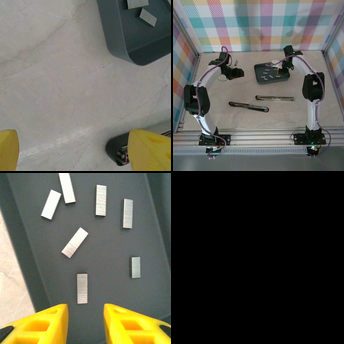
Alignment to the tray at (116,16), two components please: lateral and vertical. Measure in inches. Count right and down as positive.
[1.8, -1.0]
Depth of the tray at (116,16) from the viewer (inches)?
8.2
